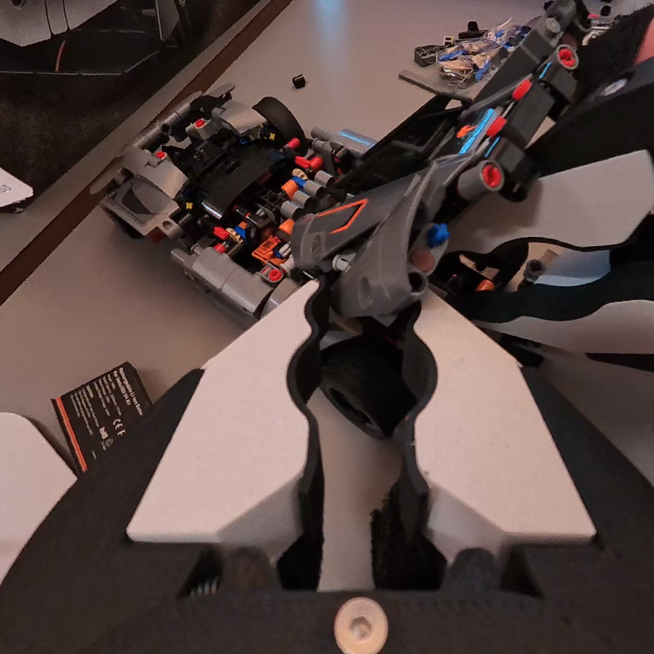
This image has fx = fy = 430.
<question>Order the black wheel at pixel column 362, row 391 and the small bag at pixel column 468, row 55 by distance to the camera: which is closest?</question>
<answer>The black wheel is closer.</answer>
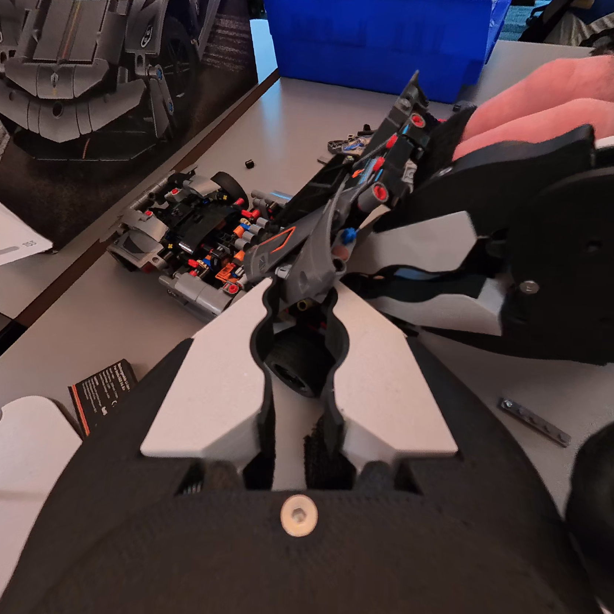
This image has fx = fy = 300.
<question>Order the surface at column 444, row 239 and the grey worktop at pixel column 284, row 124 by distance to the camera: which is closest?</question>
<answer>The surface at column 444, row 239 is closer.</answer>
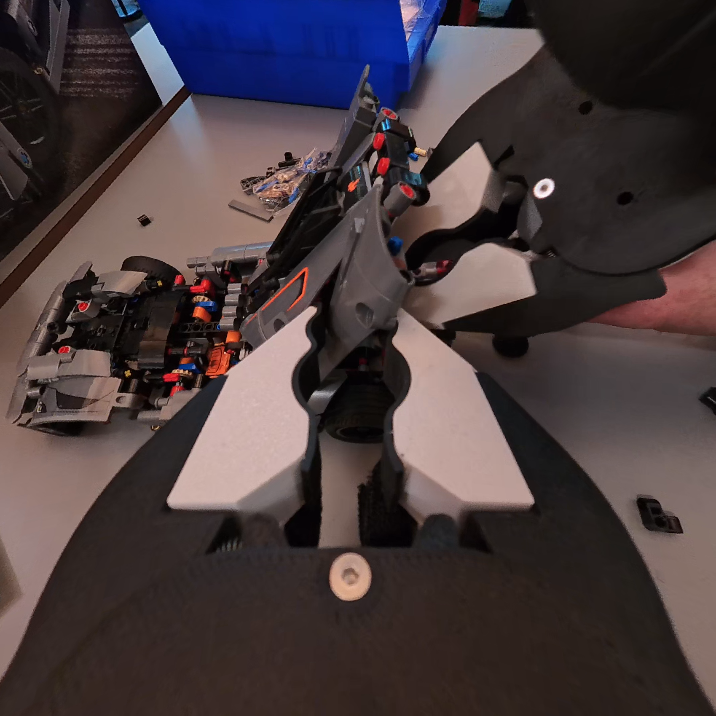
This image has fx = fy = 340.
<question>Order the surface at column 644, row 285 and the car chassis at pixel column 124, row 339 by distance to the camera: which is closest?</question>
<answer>The surface at column 644, row 285 is closer.</answer>
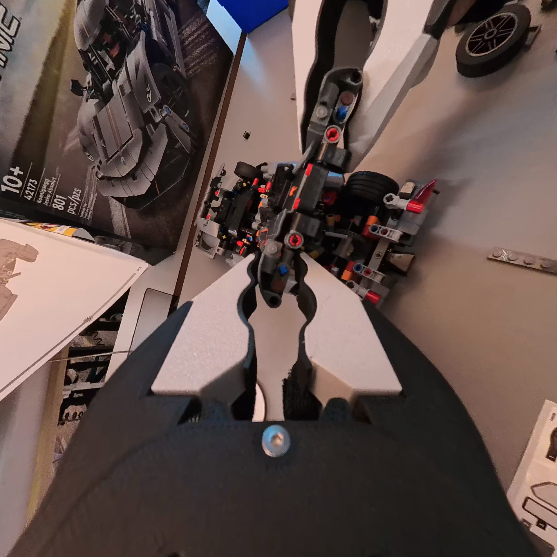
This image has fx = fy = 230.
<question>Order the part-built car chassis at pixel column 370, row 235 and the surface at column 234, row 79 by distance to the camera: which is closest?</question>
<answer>The part-built car chassis at pixel column 370, row 235 is closer.</answer>
